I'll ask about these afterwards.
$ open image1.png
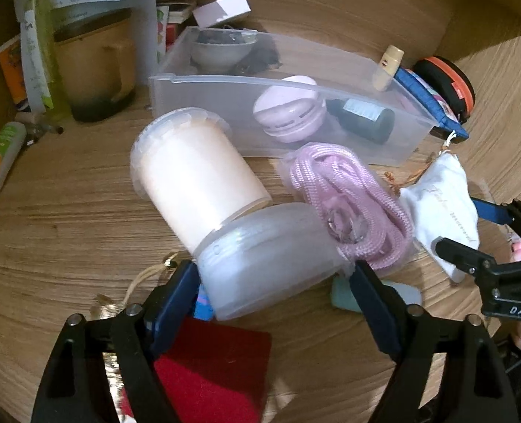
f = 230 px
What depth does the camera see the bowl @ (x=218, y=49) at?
22.8 centimeters

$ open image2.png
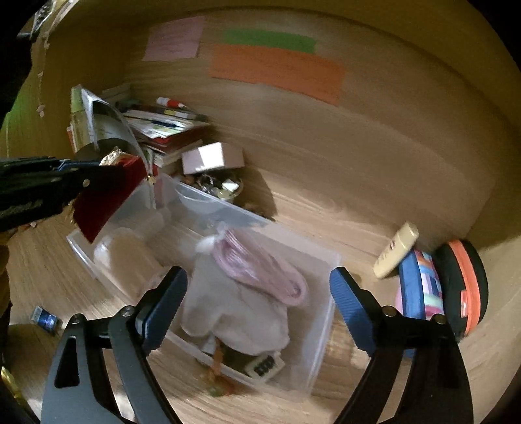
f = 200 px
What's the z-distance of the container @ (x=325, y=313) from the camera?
15.1 centimeters

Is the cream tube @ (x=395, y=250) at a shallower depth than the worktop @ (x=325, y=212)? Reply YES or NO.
YES

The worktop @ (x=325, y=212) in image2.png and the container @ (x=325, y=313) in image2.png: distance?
19.5 centimeters

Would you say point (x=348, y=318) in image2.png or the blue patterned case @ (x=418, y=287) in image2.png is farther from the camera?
the blue patterned case @ (x=418, y=287) in image2.png

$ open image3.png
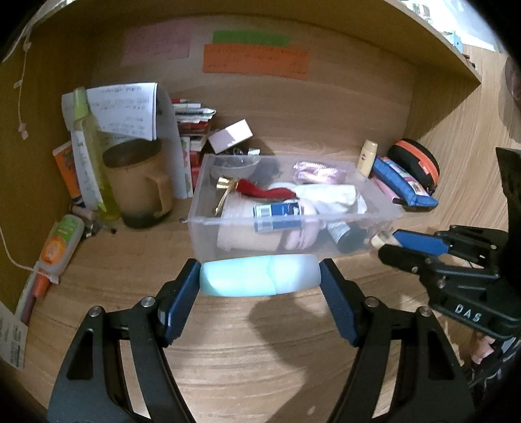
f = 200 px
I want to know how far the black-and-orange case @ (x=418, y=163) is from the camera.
33.2 centimeters

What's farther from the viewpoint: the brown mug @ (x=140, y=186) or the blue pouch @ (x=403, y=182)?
the blue pouch

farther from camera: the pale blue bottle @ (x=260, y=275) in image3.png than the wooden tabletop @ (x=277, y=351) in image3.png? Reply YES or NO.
NO

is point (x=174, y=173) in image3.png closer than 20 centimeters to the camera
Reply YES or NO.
NO

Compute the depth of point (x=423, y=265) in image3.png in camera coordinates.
10.5 centimeters

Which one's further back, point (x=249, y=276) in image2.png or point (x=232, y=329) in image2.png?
point (x=249, y=276) in image2.png

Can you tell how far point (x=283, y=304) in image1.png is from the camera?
12.9 centimeters

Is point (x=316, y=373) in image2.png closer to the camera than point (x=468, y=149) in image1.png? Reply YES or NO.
YES

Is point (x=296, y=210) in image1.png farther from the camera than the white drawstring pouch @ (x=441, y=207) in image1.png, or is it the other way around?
the white drawstring pouch @ (x=441, y=207) in image1.png

